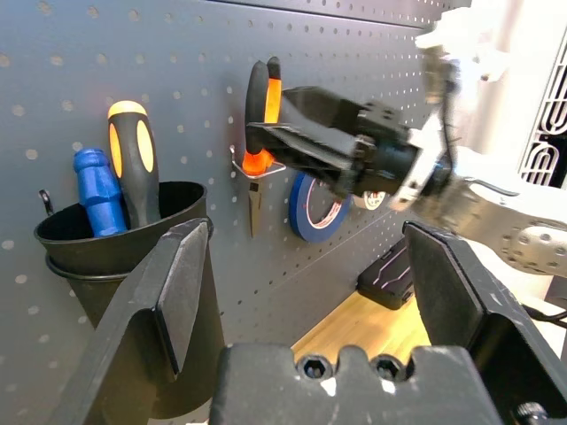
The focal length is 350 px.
How far does the camera sit from pixel column 488, row 63 (cm)? 58 cm
Compute the norm of the vector from pixel column 133, row 263 to pixel column 145, row 14. [cm] 16 cm
Does pixel column 222, row 193 lie farther from the camera than pixel column 263, row 219? (yes/no) no
Roughly how far is pixel column 222, row 193 from pixel column 194, row 263 in the actual scene (cm)? 21 cm
Is the camera more than 4 cm away from pixel column 194, row 263? (yes/no) yes
What depth does the camera see pixel column 145, row 14 at (cm)? 22 cm
